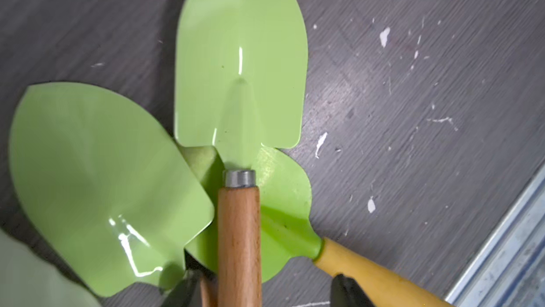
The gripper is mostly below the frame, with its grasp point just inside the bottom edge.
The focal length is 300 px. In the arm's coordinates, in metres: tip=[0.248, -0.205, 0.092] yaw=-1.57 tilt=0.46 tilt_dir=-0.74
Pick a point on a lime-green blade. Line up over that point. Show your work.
Lime-green blade: at (113, 199)
Spot straight below the gripper: (229, 230)
Offset right in the image ~ -0.051 m
Offset up in the image ~ 0.015 m
Image right, in the arm's axes = (cos(yaw), sin(yaw)) = (cos(-1.57), sin(-1.57)) = (0.001, -1.000)
Image up, in the arm's axes = (-sin(yaw), cos(yaw)) = (1.000, 0.001)
Move = offset right * image right + offset up * image up = -0.051 * (0.001, -1.000) + 0.015 * (1.000, 0.001) = (0.015, 0.051) m
Goal = tip + move = (0.248, -0.205) + (0.015, 0.051) = (0.263, -0.154) m
Length of the move = sqrt(0.015**2 + 0.051**2) = 0.053 m
Already lined up (within 0.02 m)? 0.053 >= 0.02, so no
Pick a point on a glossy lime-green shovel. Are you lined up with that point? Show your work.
Glossy lime-green shovel: at (242, 50)
Spot straight below the gripper: (229, 230)
Offset right in the image ~ 0.011 m
Offset up in the image ~ 0.079 m
Image right, in the arm's axes = (cos(yaw), sin(yaw)) = (cos(-1.57), sin(-1.57)) = (0.001, -1.000)
Image up, in the arm's axes = (-sin(yaw), cos(yaw)) = (1.000, 0.001)
Move = offset right * image right + offset up * image up = 0.011 * (0.001, -1.000) + 0.079 * (1.000, 0.001) = (0.079, -0.011) m
Goal = tip + move = (0.248, -0.205) + (0.079, -0.011) = (0.327, -0.216) m
Length of the move = sqrt(0.079**2 + (-0.011)**2) = 0.080 m
Lined up (within 0.02 m)? 0.080 >= 0.02, so no
